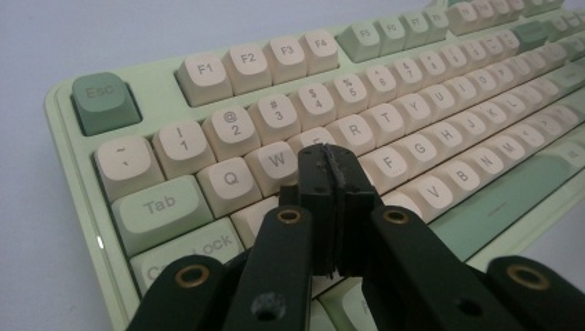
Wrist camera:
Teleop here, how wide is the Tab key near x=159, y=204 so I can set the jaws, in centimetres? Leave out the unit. 1.7
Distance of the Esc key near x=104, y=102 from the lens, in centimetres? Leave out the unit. 10.1
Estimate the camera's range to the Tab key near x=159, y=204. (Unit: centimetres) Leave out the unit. 9.2
